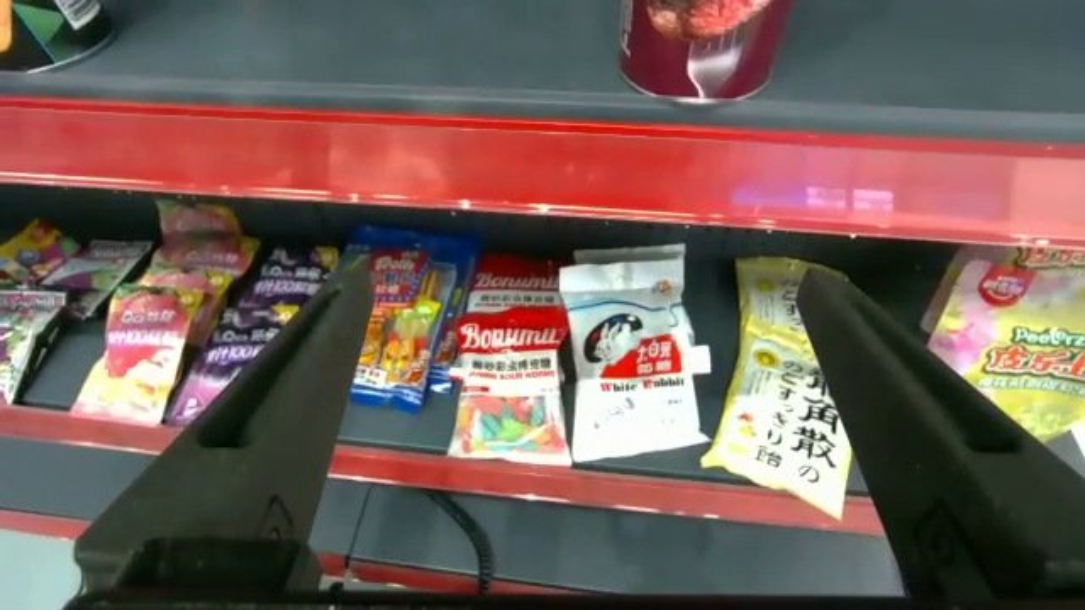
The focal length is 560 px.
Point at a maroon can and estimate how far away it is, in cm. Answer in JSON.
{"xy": [704, 41], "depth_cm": 20.7}
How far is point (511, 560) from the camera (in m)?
0.88
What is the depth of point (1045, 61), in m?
0.23
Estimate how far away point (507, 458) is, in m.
0.57
